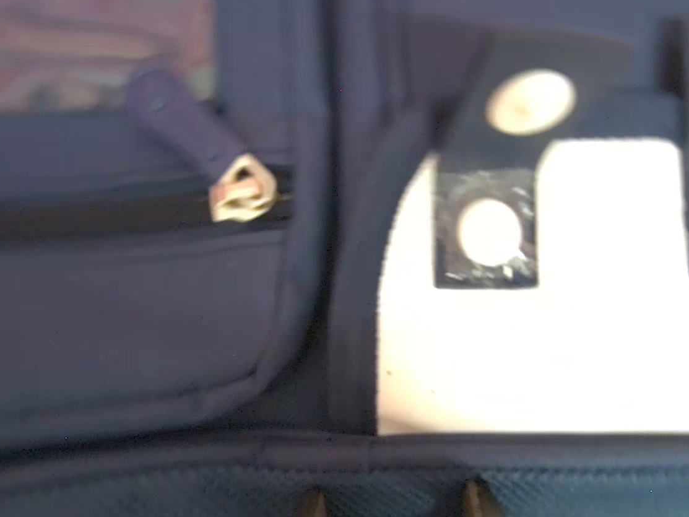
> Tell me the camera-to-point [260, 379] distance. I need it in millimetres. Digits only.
100
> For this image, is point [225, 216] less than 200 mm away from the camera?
yes
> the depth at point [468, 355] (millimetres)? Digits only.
95
